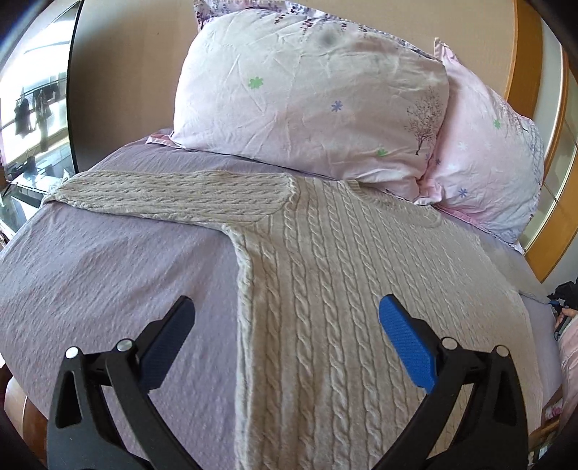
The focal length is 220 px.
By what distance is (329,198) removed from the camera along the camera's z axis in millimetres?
330

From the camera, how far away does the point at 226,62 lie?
280mm

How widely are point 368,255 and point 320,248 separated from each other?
0.195 feet

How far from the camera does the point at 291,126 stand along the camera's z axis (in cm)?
32.4

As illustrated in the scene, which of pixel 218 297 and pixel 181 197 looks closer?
pixel 218 297

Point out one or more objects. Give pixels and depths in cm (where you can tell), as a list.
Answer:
- beige cable-knit sweater (335,289)
- lilac bed (108,275): 15.7 cm
- dark chair (14,409)

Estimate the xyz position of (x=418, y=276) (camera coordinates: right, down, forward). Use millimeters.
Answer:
(159, 47, 237)

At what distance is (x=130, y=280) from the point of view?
0.161 meters

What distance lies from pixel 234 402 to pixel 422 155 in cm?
48.7

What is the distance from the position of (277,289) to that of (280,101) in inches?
11.13

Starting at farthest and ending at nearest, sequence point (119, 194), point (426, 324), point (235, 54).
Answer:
point (235, 54) > point (119, 194) > point (426, 324)

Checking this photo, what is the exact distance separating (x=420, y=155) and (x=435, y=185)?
80 millimetres

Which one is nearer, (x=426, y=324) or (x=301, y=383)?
(x=426, y=324)

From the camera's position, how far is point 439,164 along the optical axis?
1.310 ft

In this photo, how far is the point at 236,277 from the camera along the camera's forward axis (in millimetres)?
196

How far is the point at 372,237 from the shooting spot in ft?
0.908

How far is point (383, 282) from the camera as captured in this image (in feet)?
0.720

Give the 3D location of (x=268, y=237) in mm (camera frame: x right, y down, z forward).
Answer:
(-20, -1, 232)
